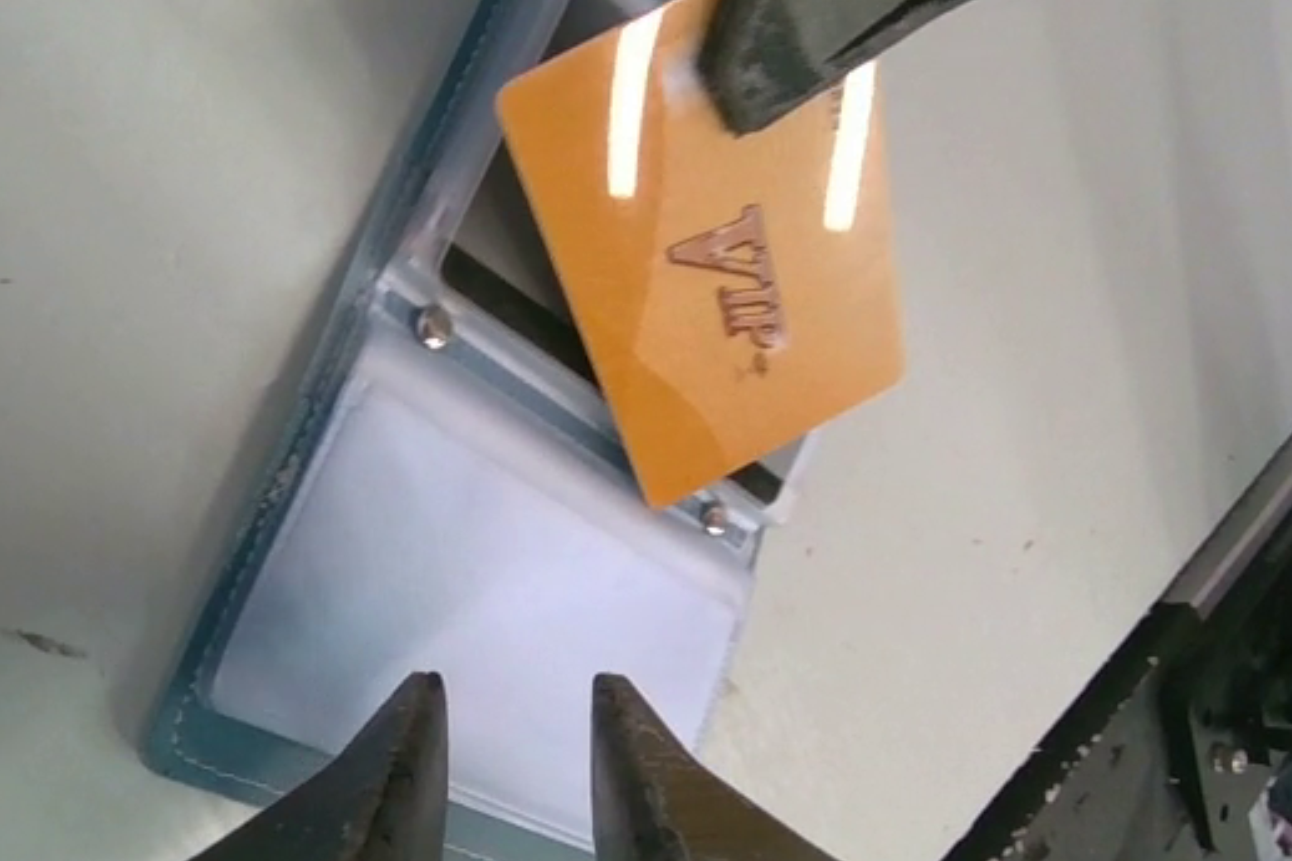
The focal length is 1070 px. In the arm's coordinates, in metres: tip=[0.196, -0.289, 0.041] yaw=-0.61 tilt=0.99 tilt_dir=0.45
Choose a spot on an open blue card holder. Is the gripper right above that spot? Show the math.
Open blue card holder: pixel (464, 566)
Spot straight below the gripper: (396, 667)
Offset right in the picture ~ 0.007 m
Offset up in the picture ~ 0.017 m
Picture right, in the arm's axes = (cos(yaw), sin(yaw)) = (cos(-0.61), sin(-0.61)) = (0.820, -0.573)
Picture up, in the arm's axes = (-sin(yaw), cos(yaw)) = (0.573, 0.820)
Move = offset right * picture right + offset up * picture up = 0.007 * (0.820, -0.573) + 0.017 * (0.573, 0.820) = (0.015, 0.010) m
New position = tip + move = (0.196, -0.289) + (0.015, 0.010) = (0.211, -0.279) m
Length of the move = sqrt(0.015**2 + 0.010**2) = 0.018 m
Lined up (within 0.02 m)? 0.018 < 0.02, so yes
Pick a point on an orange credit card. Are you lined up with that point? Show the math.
Orange credit card: pixel (713, 267)
Spot straight below the gripper: (396, 667)
Offset right in the picture ~ 0.039 m
Offset up in the picture ~ 0.064 m
Picture right, in the arm's axes = (cos(yaw), sin(yaw)) = (cos(-0.61), sin(-0.61)) = (0.820, -0.573)
Picture up, in the arm's axes = (-sin(yaw), cos(yaw)) = (0.573, 0.820)
Move = offset right * picture right + offset up * picture up = 0.039 * (0.820, -0.573) + 0.064 * (0.573, 0.820) = (0.069, 0.030) m
New position = tip + move = (0.196, -0.289) + (0.069, 0.030) = (0.265, -0.259) m
Length of the move = sqrt(0.069**2 + 0.030**2) = 0.075 m
Lined up (within 0.02 m)? 0.075 >= 0.02, so no
